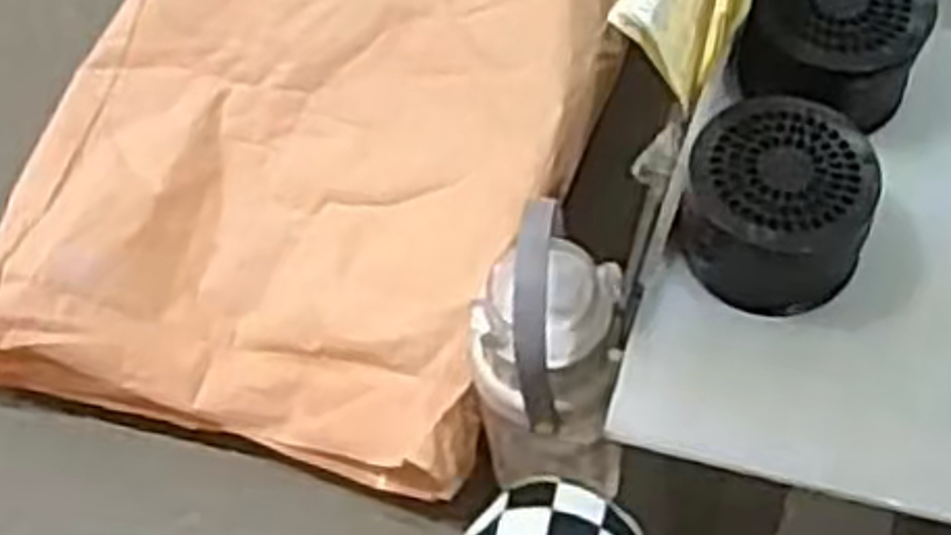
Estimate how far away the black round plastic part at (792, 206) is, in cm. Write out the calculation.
Opposite edges: (780, 97), (780, 317)
Actual span ≈ 12.1 cm
Span in the image = 317 - 97 = 220 px
Focal length ≈ 1340 px
Distance = focal length × actual span / span in the image = 1340 × 12.1 / 220 = 73.7 cm
